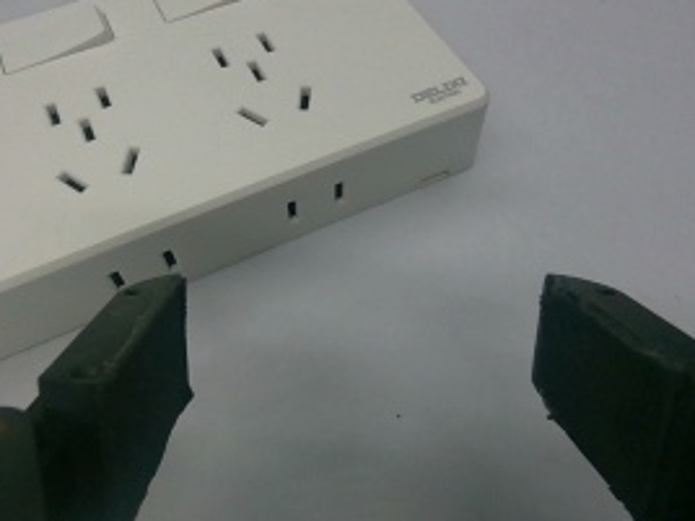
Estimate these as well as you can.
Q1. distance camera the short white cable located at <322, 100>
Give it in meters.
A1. no short white cable in this image

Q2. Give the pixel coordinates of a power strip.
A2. <86, 162>

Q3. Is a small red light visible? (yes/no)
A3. no

